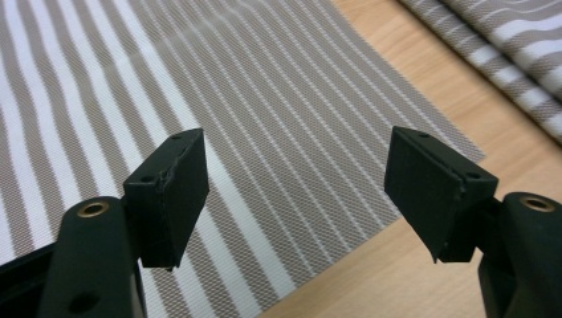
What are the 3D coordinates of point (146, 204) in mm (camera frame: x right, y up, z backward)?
(-34, -11, -72)

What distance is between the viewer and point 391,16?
0.252 meters

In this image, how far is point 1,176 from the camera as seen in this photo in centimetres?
19.7

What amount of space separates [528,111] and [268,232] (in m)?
0.198

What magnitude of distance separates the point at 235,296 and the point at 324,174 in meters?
0.092

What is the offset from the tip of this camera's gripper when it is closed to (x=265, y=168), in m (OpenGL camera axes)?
(-0.015, -0.011, -0.088)

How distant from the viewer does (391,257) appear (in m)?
0.170

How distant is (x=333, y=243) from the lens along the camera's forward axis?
17.4 cm

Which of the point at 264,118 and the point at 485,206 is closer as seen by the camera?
the point at 485,206

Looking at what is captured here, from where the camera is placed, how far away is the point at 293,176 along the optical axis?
192 mm

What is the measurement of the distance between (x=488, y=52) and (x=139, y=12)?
0.964 ft

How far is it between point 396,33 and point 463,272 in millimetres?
189

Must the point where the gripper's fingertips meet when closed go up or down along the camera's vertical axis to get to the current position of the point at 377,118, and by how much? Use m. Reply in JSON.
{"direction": "up", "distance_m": 0.025}

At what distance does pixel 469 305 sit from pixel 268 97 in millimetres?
183

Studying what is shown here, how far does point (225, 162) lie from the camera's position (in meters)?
0.198

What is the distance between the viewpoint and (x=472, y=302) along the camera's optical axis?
159 millimetres

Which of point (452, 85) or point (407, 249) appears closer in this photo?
point (407, 249)

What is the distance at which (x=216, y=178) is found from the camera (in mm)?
193

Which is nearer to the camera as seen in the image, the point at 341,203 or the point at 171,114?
the point at 341,203

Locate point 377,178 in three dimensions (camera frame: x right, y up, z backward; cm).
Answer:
(6.4, -1.3, -19.1)

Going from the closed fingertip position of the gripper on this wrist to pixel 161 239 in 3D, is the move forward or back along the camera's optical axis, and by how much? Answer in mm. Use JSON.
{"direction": "back", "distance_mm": 32}

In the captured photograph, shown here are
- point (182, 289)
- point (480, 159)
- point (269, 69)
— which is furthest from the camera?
point (269, 69)

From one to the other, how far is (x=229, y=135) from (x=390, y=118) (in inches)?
4.60

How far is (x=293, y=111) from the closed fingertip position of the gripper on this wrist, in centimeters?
11.0

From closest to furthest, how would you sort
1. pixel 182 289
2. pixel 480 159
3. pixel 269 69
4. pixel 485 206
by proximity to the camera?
pixel 485 206 < pixel 182 289 < pixel 480 159 < pixel 269 69

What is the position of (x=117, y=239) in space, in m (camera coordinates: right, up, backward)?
(-0.034, -0.017, -0.060)

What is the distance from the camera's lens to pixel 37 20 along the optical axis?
0.261 meters
